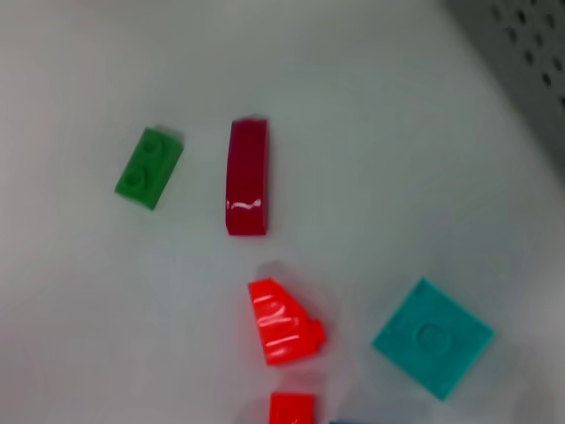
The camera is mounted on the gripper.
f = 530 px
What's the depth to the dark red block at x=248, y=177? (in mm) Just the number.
217

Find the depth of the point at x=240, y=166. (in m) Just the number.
0.219

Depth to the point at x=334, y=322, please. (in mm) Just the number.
210

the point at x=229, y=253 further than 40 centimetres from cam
no

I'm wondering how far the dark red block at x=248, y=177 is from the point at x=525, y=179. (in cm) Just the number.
11.1

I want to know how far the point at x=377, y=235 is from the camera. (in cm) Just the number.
21.8

